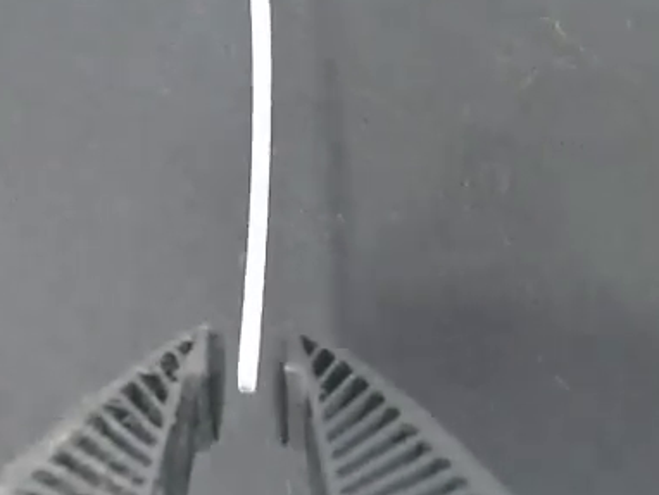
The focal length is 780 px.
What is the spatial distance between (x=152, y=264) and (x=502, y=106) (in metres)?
0.08

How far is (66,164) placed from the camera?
0.16 metres

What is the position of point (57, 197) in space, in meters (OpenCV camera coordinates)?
(-0.056, -0.010, 0.158)

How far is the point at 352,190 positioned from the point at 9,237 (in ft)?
0.23

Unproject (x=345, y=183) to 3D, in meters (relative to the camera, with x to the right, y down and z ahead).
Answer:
(0.003, -0.013, 0.157)

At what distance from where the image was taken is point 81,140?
0.524ft

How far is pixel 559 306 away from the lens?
154 millimetres

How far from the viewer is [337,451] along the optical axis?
10.0 centimetres

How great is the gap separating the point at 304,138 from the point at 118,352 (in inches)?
2.24

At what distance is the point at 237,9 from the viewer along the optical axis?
162 mm

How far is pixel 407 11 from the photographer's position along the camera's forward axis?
160 millimetres

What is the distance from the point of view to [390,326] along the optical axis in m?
0.15

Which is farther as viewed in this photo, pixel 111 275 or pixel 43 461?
pixel 111 275

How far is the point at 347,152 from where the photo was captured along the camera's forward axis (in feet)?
0.52

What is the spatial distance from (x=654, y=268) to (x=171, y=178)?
9.6cm

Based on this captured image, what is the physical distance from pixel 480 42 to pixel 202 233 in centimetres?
6.8

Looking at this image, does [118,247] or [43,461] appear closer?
[43,461]

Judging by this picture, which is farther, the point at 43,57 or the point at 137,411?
the point at 43,57

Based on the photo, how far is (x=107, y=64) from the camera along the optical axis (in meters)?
0.16

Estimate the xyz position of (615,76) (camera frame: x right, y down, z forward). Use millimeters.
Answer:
(56, -34, 158)
